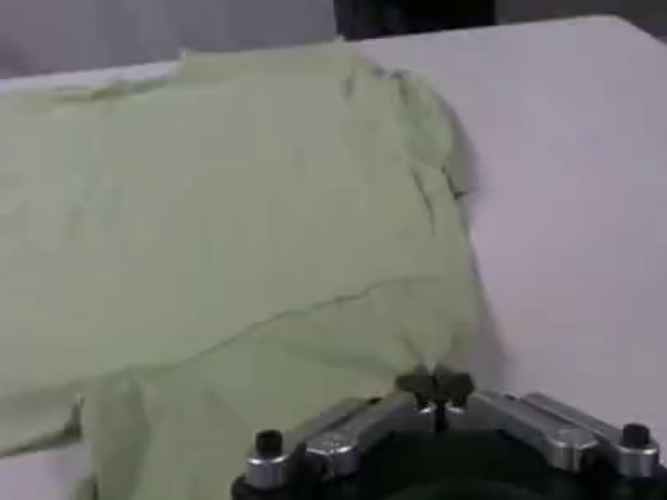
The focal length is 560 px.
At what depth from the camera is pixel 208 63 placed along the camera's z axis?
65.6 cm

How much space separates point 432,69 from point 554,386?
0.407 metres

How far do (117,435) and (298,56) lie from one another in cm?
48.3

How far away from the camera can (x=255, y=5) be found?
1.813 meters

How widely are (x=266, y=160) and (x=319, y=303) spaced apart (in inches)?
6.76

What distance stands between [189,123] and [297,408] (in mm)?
339

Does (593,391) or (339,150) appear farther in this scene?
(339,150)

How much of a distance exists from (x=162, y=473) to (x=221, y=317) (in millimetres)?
91

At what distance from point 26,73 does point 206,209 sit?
1838 mm

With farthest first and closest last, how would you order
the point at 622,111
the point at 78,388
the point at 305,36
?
the point at 305,36 → the point at 622,111 → the point at 78,388

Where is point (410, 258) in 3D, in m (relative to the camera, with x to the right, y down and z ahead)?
(0.046, 0.005, 0.331)

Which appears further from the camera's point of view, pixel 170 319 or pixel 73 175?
pixel 73 175

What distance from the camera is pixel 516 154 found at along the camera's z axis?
1.347 ft

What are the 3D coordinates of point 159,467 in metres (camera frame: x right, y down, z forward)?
(-0.074, 0.093, 0.250)

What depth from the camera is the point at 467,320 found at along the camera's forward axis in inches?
11.22

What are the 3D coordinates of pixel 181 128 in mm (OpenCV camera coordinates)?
(-131, -106, 517)

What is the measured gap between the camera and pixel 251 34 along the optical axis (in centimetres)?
186.4

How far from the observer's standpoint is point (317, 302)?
1.030 feet

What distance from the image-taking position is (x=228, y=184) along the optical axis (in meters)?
0.425

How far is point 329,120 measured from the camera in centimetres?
49.4

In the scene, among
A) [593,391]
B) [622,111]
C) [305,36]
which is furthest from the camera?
[305,36]

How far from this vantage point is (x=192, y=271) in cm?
34.9

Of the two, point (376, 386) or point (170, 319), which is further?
point (170, 319)
